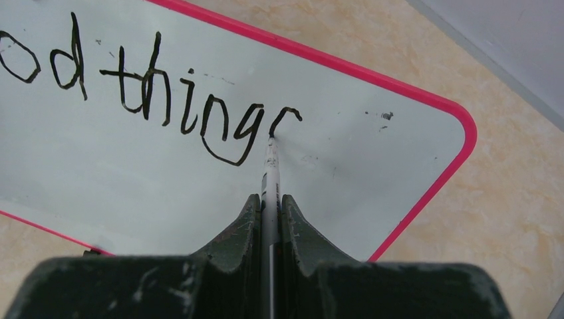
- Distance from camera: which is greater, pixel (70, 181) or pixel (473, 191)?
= pixel (473, 191)
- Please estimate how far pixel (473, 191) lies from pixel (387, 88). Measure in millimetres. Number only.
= 344
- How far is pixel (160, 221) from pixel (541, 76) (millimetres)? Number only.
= 548
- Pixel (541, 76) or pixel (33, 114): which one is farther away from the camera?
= pixel (541, 76)
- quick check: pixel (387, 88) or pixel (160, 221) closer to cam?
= pixel (387, 88)
